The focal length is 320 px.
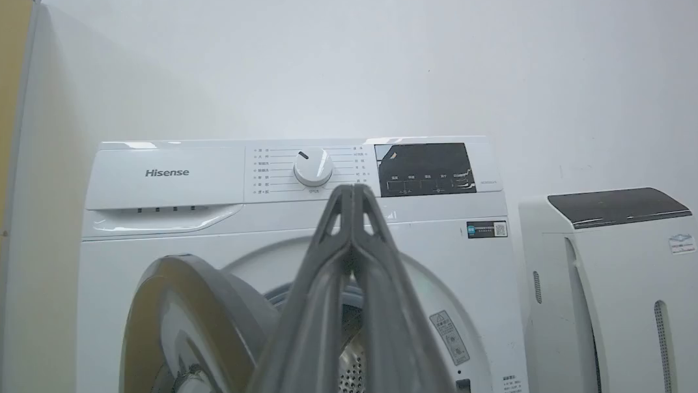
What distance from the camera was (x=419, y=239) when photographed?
466 mm

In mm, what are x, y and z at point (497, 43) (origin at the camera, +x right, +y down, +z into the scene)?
(516, -530, 1050)

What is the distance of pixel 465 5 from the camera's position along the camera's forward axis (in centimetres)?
104.8

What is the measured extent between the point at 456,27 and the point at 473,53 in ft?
0.356

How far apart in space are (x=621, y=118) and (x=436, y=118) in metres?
0.709

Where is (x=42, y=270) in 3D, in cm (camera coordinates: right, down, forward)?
(-83.7, 20.4, 86.4)

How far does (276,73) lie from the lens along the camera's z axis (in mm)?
967

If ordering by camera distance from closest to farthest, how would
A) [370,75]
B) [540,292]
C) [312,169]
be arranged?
[312,169] → [540,292] → [370,75]

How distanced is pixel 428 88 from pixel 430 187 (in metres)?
0.641

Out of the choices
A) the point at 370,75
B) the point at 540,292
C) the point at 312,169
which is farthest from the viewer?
the point at 370,75

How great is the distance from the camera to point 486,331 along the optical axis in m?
0.464

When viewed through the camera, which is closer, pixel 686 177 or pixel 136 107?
pixel 136 107

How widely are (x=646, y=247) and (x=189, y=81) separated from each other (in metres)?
1.275

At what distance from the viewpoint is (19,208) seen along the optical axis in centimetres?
86.9

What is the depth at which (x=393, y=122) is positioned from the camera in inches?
38.99

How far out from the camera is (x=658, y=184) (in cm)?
106.8

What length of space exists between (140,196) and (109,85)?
0.726 m

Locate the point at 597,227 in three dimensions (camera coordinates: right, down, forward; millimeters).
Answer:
(553, 70, 686)

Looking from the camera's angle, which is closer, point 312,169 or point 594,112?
point 312,169

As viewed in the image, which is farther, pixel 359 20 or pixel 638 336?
pixel 359 20

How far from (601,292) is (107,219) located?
0.917 m

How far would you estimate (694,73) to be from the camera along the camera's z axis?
112.6 centimetres

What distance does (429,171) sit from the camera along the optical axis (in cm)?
49.3
